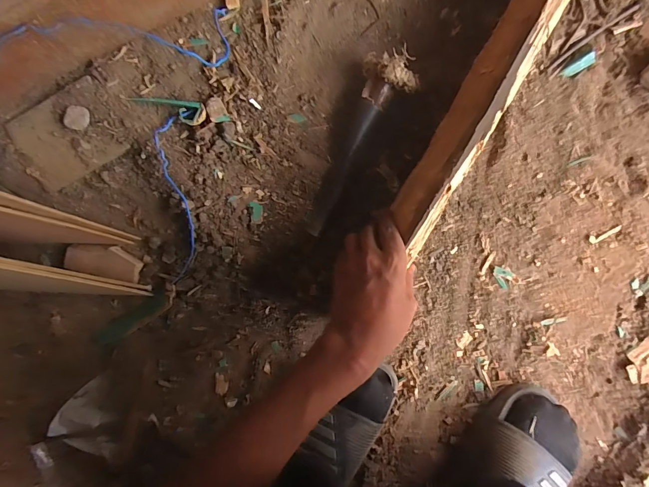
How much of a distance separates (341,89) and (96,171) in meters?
0.30

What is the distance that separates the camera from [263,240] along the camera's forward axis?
1.406 ft

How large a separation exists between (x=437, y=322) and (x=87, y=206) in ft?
1.48

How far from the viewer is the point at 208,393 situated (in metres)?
0.46

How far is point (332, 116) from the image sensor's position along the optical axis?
0.42 metres

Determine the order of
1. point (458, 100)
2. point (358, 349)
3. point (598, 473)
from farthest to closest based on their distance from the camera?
point (598, 473), point (458, 100), point (358, 349)

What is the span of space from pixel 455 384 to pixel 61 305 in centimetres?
50.0

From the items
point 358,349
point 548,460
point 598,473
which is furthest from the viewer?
point 598,473

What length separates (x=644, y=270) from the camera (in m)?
0.43

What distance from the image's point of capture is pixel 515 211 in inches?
17.01

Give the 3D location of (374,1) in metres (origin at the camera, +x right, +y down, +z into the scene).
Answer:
(0.056, -0.271, 0.402)

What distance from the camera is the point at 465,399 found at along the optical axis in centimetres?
46.5

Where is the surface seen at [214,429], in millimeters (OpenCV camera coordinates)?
(-142, 240, 463)

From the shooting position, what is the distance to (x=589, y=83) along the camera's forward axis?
415 millimetres

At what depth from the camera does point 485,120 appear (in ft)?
1.07

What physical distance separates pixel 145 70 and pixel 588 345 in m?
0.62

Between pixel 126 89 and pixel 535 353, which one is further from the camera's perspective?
pixel 535 353

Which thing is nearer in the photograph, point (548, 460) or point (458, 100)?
point (458, 100)

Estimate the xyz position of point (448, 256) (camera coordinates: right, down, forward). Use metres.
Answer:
(0.152, 0.016, 0.439)

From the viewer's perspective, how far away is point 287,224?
43.3 centimetres

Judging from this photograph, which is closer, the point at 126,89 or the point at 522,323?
the point at 126,89

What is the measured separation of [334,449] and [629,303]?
1.303ft

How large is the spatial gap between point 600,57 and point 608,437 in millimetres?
468
